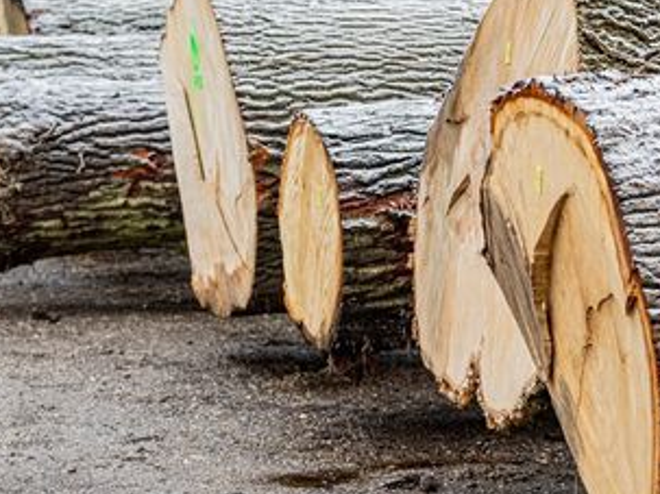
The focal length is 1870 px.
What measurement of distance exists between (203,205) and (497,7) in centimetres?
150

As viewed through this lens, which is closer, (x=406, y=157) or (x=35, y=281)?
(x=406, y=157)

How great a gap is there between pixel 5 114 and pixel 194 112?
602 millimetres

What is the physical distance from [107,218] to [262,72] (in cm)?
94

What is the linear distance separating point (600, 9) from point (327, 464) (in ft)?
3.93

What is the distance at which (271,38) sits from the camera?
463 centimetres

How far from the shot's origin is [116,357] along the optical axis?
4.89 meters

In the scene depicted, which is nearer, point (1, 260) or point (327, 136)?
point (327, 136)

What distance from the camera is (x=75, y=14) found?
6208 millimetres

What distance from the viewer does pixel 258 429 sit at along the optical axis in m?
4.23

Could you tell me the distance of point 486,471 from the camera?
3891 millimetres

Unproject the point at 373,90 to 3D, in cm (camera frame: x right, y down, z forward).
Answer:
(11, -38, 459)

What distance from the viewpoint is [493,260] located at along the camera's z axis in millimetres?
3275

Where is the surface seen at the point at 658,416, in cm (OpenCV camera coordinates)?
(45, 23, 254)

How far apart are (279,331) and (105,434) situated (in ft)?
3.25

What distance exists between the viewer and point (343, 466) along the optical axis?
3956 millimetres

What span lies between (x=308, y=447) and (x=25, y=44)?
2193mm

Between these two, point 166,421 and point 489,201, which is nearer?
point 489,201

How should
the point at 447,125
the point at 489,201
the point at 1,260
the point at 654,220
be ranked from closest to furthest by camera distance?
the point at 654,220
the point at 489,201
the point at 447,125
the point at 1,260

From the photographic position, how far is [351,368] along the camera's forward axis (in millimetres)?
4625

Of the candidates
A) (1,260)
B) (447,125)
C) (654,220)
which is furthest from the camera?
(1,260)

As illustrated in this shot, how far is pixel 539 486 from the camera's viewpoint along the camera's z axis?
12.4 feet

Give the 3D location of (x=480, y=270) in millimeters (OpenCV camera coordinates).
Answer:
(293, 47, 3659)
